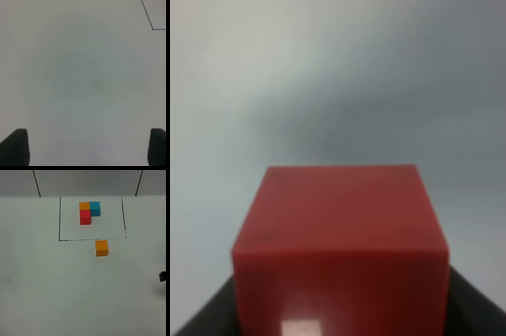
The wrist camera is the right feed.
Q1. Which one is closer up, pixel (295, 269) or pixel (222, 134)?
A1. pixel (295, 269)

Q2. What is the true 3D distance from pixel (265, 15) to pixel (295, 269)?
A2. around 10.3 cm

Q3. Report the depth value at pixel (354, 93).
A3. around 16.1 cm

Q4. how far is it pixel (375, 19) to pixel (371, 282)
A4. around 10.0 cm

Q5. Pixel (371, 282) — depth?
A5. around 8.3 cm

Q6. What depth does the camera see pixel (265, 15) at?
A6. around 15.2 cm

